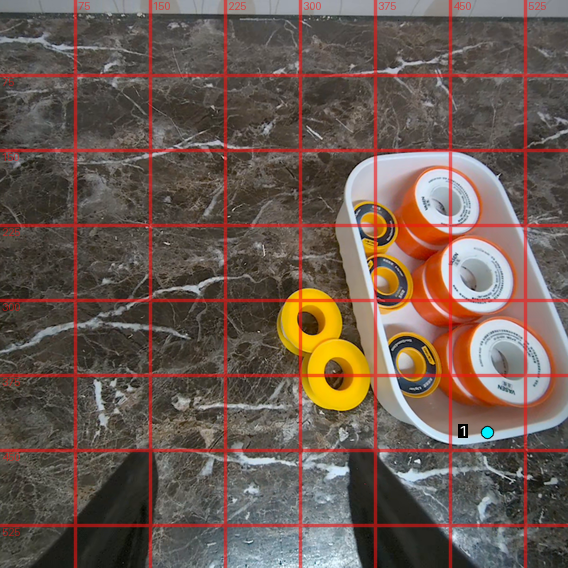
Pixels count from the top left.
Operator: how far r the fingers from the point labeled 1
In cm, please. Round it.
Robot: 24 centimeters
